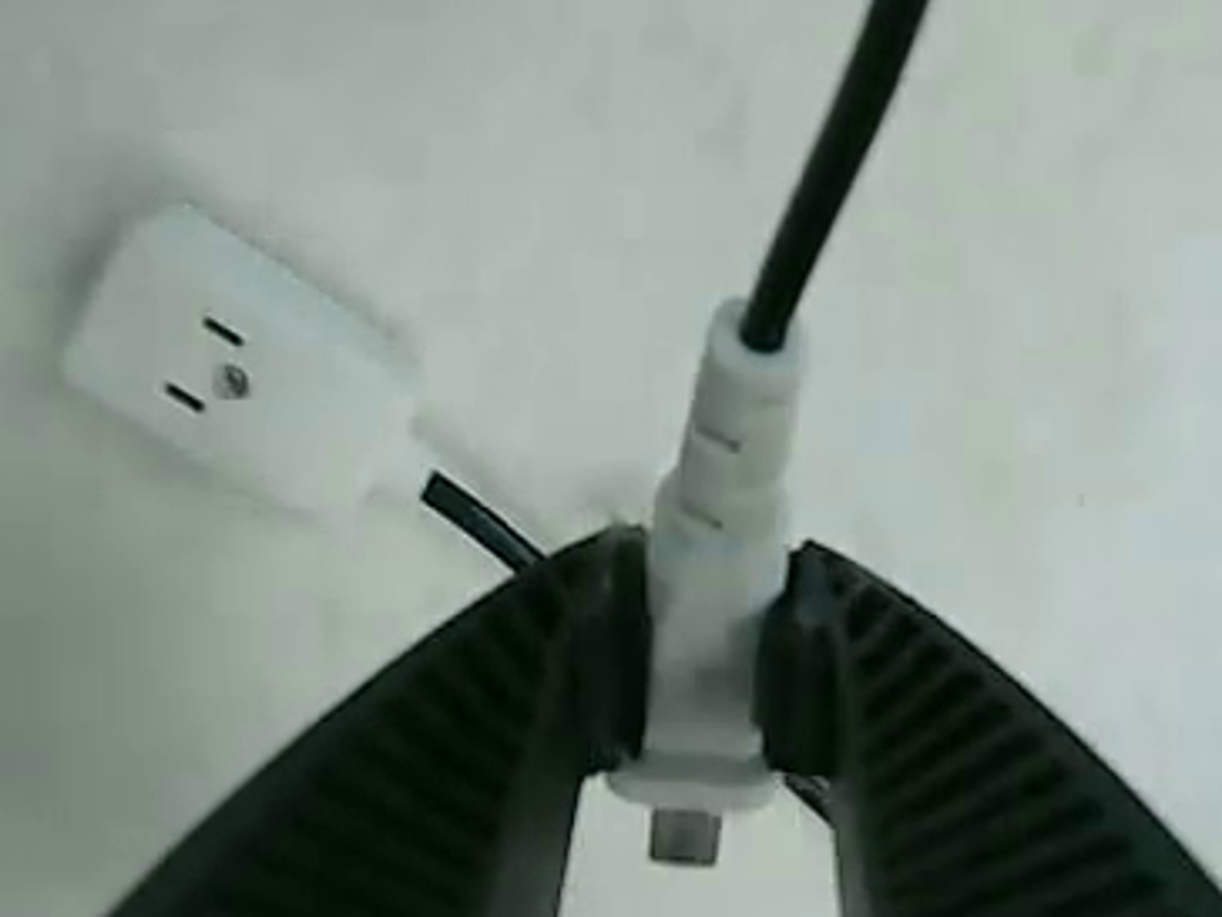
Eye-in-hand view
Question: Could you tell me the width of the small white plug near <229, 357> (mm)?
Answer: The width across the small white plug near <229, 357> works out to 33 mm.

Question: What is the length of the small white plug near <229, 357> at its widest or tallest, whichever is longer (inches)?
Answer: Lengthwise, the small white plug near <229, 357> comes in at around 2.2 in.

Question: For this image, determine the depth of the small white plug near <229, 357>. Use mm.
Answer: The small white plug near <229, 357> lies at roughly 229 mm from the camera.

